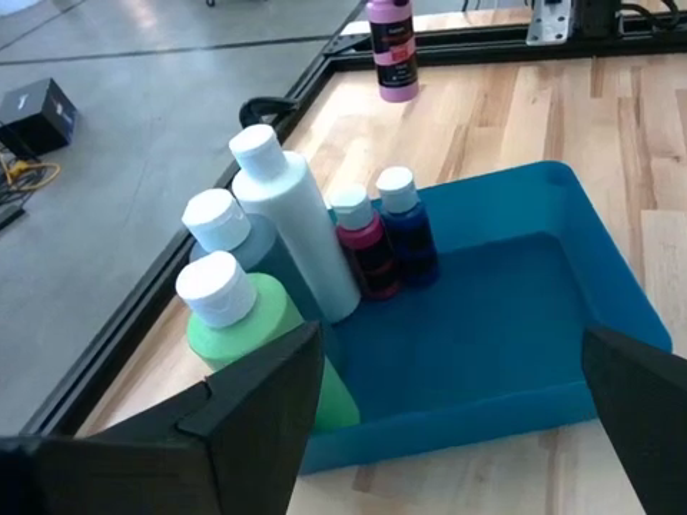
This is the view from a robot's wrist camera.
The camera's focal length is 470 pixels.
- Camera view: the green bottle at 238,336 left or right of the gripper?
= left
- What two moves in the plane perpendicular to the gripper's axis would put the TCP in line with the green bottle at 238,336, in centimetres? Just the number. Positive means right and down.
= -8.7, 4.6
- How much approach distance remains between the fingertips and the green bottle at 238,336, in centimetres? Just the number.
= 8.5
